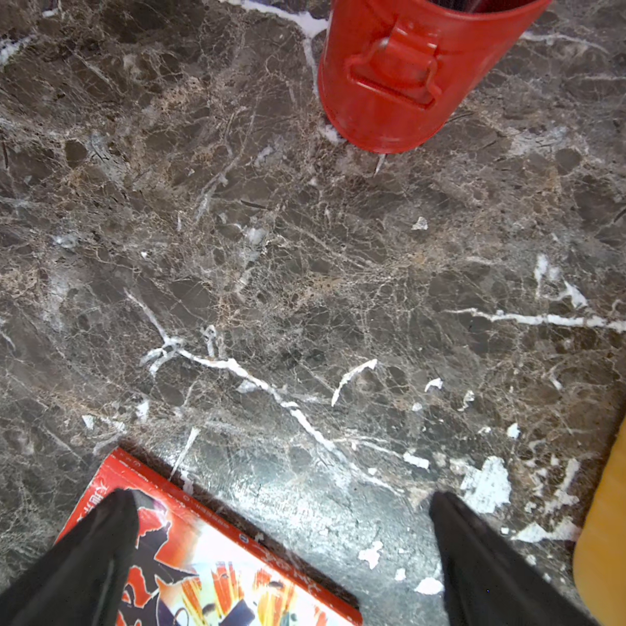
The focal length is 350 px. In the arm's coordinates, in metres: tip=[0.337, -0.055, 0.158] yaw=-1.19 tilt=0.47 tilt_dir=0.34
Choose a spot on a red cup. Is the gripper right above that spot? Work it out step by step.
Red cup: pixel (407, 55)
Where the gripper would land: (278, 390)
Gap right in the picture ≈ 0.050 m
Gap up in the picture ≈ 0.144 m
Picture right, in the arm's axes = (cos(yaw), sin(yaw)) = (cos(-1.19), sin(-1.19)) = (0.372, -0.928)
Picture up, in the arm's axes = (-sin(yaw), cos(yaw)) = (0.928, 0.372)
Move = gap right × picture right + gap up × picture up = 0.050 × (0.372, -0.928) + 0.144 × (0.928, 0.372) = (0.152, 0.007) m
New position = tip + move = (0.337, -0.055) + (0.152, 0.007) = (0.489, -0.048) m
Length of the move = √(0.152² + 0.007²) = 0.152 m
Lined up (within 0.02 m)? 0.152 ≥ 0.02, so no
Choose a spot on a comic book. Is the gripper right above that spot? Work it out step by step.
Comic book: pixel (205, 577)
Where the gripper would land: (278, 390)
Gap right in the picture ≈ -0.048 m
Gap up in the picture ≈ -0.113 m
Picture right, in the arm's axes = (cos(yaw), sin(yaw)) = (cos(-1.19), sin(-1.19)) = (0.372, -0.928)
Picture up, in the arm's axes = (-sin(yaw), cos(yaw)) = (0.928, 0.372)
Move = gap right × picture right + gap up × picture up = -0.048 × (0.372, -0.928) + (-0.113) × (0.928, 0.372) = (-0.123, 0.003) m
New position = tip + move = (0.337, -0.055) + (-0.123, 0.003) = (0.214, -0.052) m
Length of the move = √((-0.123)² + 0.003²) = 0.123 m
Lined up (within 0.02 m)? 0.123 ≥ 0.02, so no
